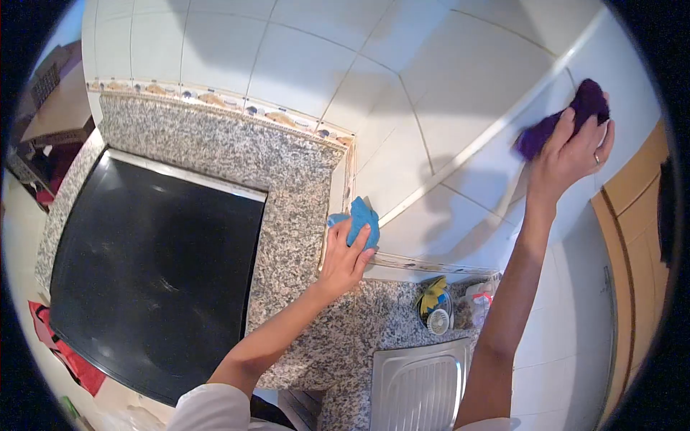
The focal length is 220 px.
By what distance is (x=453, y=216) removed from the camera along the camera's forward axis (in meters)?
0.295

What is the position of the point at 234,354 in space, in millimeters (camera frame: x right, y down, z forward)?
(-165, 225, 266)

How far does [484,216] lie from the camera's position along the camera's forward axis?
291mm

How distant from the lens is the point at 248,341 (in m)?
0.282

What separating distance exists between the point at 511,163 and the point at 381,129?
330 millimetres

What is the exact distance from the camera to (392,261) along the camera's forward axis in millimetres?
455

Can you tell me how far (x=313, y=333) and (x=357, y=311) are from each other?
128 millimetres

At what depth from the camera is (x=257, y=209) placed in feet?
1.810

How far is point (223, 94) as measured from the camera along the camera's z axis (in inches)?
17.48

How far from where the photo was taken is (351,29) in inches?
12.98

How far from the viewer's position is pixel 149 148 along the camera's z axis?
0.445 meters

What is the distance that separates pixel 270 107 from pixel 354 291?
1.686 feet

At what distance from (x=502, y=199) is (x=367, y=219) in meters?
0.207

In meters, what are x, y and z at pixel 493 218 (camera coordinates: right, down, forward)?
(0.253, 0.011, 0.296)

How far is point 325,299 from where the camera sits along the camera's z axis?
13.91 inches

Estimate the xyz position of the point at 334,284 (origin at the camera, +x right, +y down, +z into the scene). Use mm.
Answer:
(-7, 123, 360)
